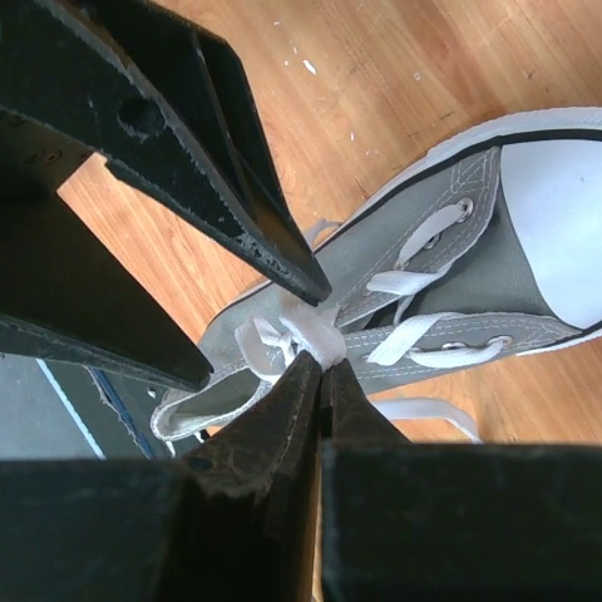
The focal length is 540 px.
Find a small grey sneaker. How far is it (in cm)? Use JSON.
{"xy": [537, 232], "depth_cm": 18.0}
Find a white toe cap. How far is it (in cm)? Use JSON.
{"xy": [592, 197], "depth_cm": 17.0}
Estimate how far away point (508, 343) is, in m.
0.195
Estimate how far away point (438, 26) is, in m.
0.218
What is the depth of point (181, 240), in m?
0.326
